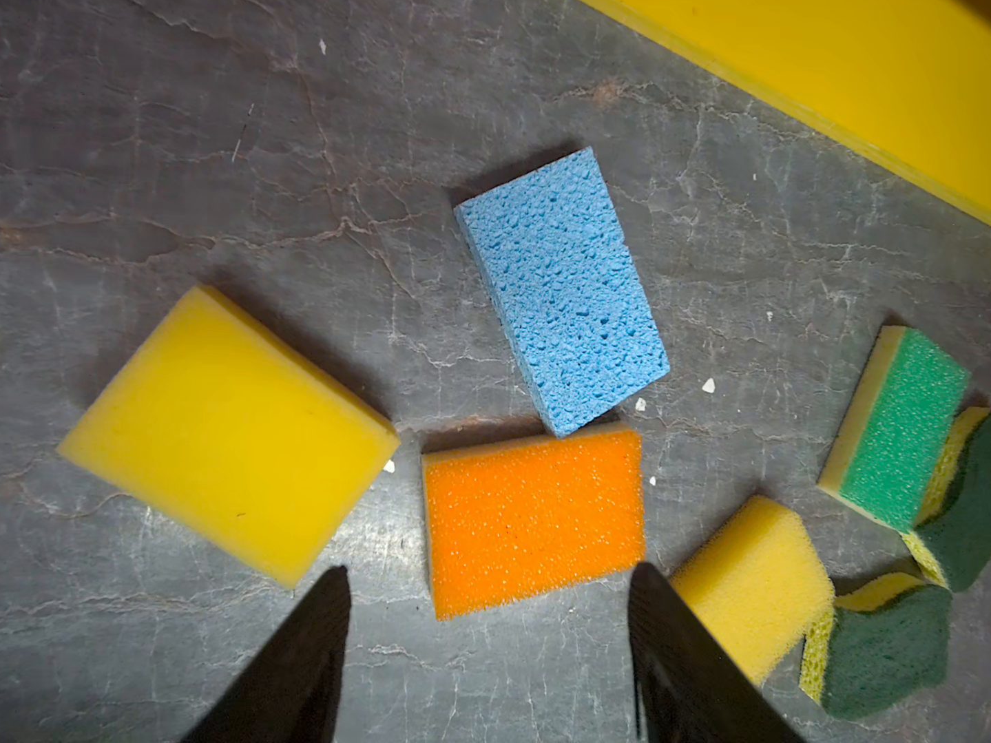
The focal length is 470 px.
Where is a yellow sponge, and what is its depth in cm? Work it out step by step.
Location: (220, 428)
Opposite edges: (127, 363), (340, 522)
Apparent span = √((340 − 127)² + (522 − 363)²) = 266 px
Real span ≈ 9.7 cm
Distance = focal length × real span / apparent span = 470 × 9.7 / 266 = 17.1 cm
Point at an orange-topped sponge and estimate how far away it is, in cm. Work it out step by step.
Location: (537, 509)
Opposite edges: (429, 538), (643, 501)
Apparent span = √((643 − 429)² + (538 − 501)²) = 217 px
Real span ≈ 11.3 cm
Distance = focal length × real span / apparent span = 470 × 11.3 / 217 = 24.5 cm
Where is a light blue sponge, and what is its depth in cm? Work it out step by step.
Location: (542, 228)
Opposite edges: (521, 177), (616, 403)
Apparent span = √((616 − 521)² + (403 − 177)²) = 245 px
Real span ≈ 12.0 cm
Distance = focal length × real span / apparent span = 470 × 12.0 / 245 = 23.0 cm
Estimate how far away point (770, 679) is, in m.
0.308
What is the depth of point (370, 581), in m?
0.228
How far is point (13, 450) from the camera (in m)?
0.183
